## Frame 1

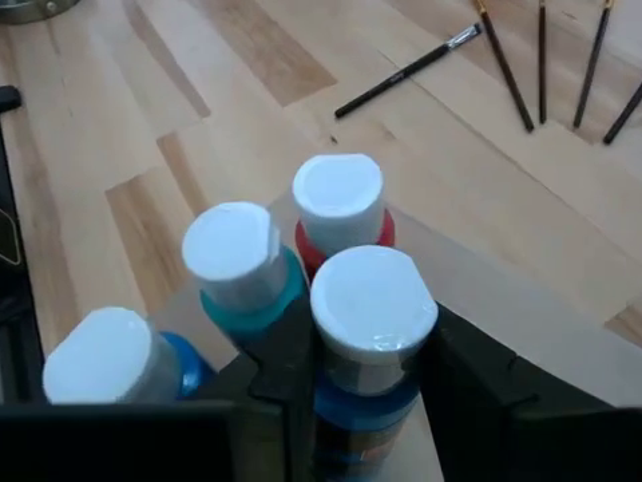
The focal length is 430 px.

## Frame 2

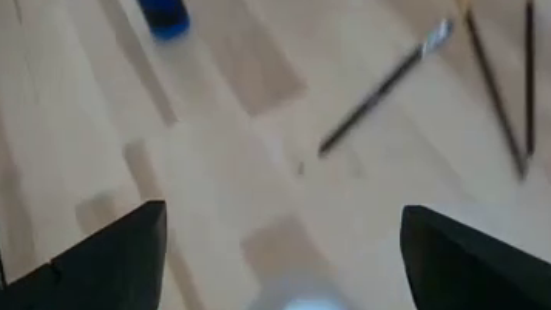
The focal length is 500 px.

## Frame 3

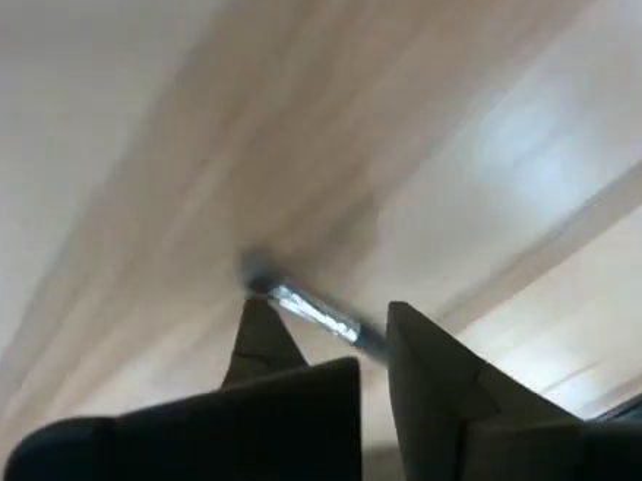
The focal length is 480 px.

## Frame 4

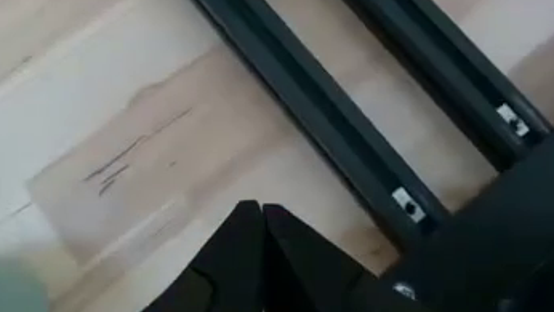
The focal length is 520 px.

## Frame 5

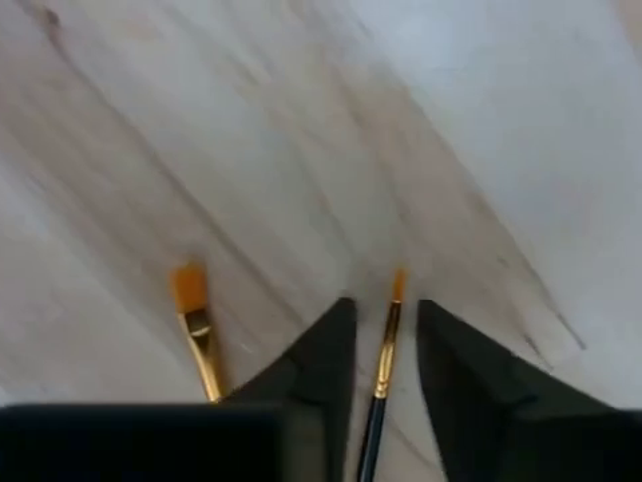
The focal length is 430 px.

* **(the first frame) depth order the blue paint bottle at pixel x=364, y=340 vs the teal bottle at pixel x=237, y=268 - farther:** the teal bottle
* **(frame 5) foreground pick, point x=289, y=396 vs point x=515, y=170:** point x=289, y=396
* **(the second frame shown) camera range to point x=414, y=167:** 31.6 centimetres
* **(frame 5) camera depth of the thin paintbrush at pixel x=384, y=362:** 9.7 centimetres
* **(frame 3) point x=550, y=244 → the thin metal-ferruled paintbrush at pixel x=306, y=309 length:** 5.8 centimetres
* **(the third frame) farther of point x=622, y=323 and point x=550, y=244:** point x=622, y=323
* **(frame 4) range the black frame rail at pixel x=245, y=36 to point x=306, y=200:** 7.4 centimetres
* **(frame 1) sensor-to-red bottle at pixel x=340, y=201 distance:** 12.5 centimetres
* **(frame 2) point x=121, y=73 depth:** 38.0 centimetres
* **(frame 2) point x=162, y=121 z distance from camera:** 35.4 centimetres
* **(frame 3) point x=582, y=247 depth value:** 10.9 centimetres
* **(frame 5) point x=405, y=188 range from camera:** 8.6 centimetres
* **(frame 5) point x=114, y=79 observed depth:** 8.3 centimetres
